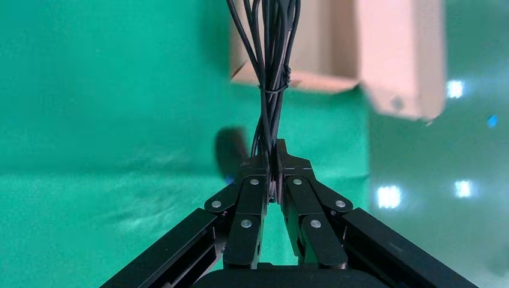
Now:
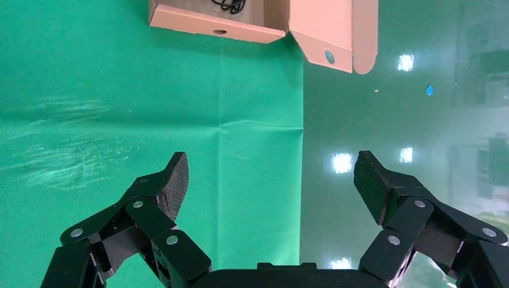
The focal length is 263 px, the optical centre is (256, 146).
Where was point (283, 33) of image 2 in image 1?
[352, 83]
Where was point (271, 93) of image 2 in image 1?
[336, 141]
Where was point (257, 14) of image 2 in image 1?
[326, 63]
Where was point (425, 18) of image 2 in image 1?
[495, 56]
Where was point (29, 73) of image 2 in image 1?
[127, 130]
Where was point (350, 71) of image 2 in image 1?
[415, 115]
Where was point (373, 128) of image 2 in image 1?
[441, 173]
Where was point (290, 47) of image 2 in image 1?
[355, 93]
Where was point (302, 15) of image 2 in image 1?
[368, 64]
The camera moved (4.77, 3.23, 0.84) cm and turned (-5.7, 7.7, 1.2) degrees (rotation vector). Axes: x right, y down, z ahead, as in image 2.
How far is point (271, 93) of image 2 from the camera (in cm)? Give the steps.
Same point in image 1: (336, 141)
Lens distortion: small
Without the rotation = (336, 141) rotated by (5.7, -7.7, -1.2) degrees = (299, 114)
Shift in x = 299 - 271 = 28 px
Pixels from centre = 299 - 256 = 43 px
Depth = (focal length × move right - pixels from centre × move ahead) / shift = (263 × 4.77 - 43 × 0.84) / 28 = (1254.51 - 36.12) / 28 = 1218.39 / 28 = 43.5 cm
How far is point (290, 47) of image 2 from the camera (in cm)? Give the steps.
Same point in image 1: (355, 93)
Lens distortion: small
Without the rotation = (355, 93) rotated by (5.7, -7.7, -1.2) degrees = (317, 66)
Shift in x = 317 - 290 = 27 px
Pixels from centre = 317 - 256 = 61 px
Depth = (focal length × move right - pixels from centre × move ahead) / shift = (263 × 4.77 - 61 × 0.84) / 27 = (1254.51 - 51.24) / 27 = 1203.27 / 27 = 44.6 cm
